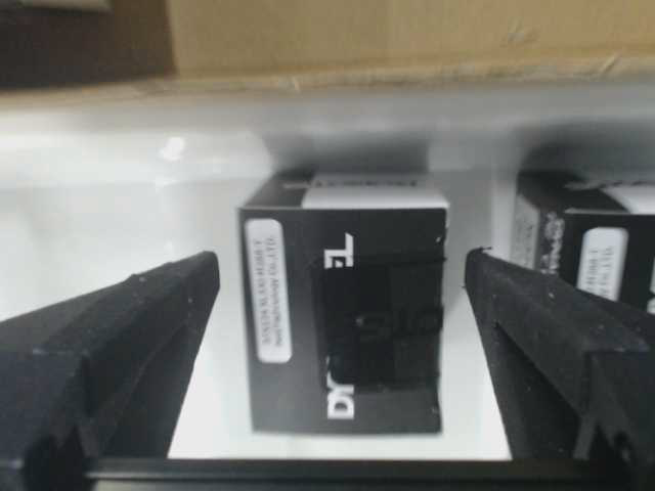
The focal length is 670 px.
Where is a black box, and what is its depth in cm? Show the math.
Location: (342, 250)
Opposite edges: (246, 304), (441, 304)
Apparent size = 441 - 246 = 195 px
Actual size ~ 4.5 cm
Distance = focal length * actual size / apparent size = 670 * 4.5 / 195 = 15.5 cm
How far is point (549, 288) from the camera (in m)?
0.120
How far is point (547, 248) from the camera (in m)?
0.158
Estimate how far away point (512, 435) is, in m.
0.130
